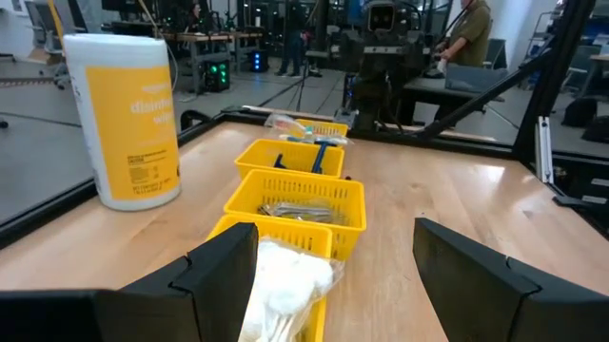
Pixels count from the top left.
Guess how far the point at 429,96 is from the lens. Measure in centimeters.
about 116.6 centimeters
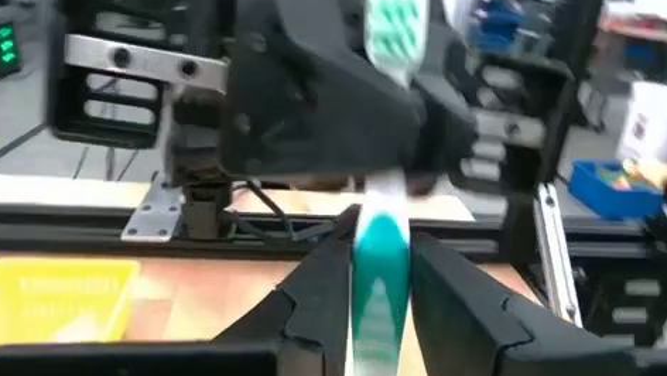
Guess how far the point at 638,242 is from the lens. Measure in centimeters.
about 58.8 centimeters
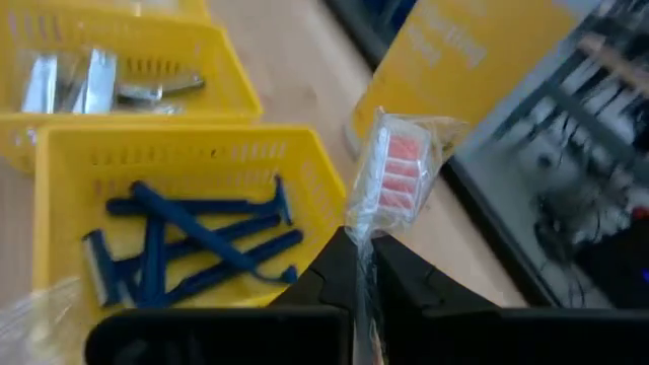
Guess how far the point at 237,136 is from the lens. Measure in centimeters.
about 20.4 centimeters
